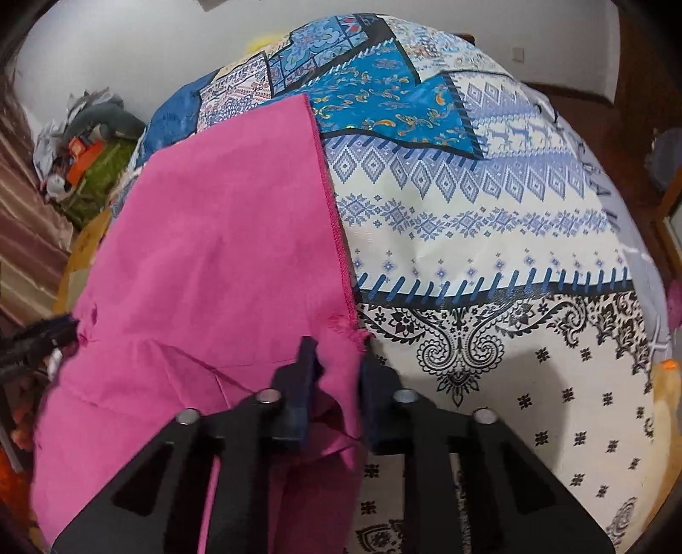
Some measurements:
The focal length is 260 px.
Which is farther out, the pants at pixel x=213, y=255 or the spot at pixel x=373, y=129?
A: the pants at pixel x=213, y=255
B: the spot at pixel x=373, y=129

B

Say the depth of the patterned bedspread at pixel x=469, y=213.
A: 0.143 m
B: 0.276 m

A

What's the distance to the spot at pixel x=315, y=112 from the camera position?
A: 0.085 m
B: 0.176 m

B

How far away does the spot at pixel x=399, y=127 sit from the point where this was shot?
A: 0.172 m
B: 0.319 m
C: 0.092 m

A

How far into the scene is the spot at pixel x=416, y=129, counting from the camera?
A: 0.173 m
B: 0.292 m

A

What is the depth value of the spot at pixel x=233, y=82?
A: 0.393 m
B: 1.578 m
C: 0.788 m
D: 3.161 m

A

